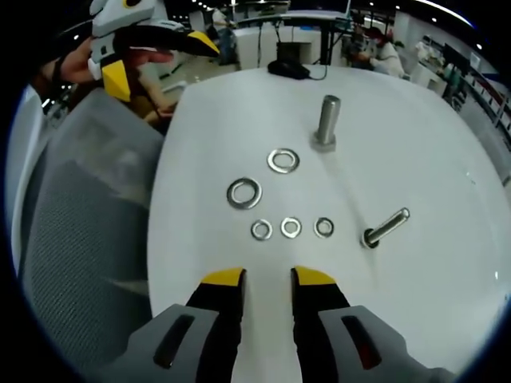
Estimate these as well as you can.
<question>Judging by the image, how wide do you think one of the small washers is?</question>
<answer>1.9cm</answer>
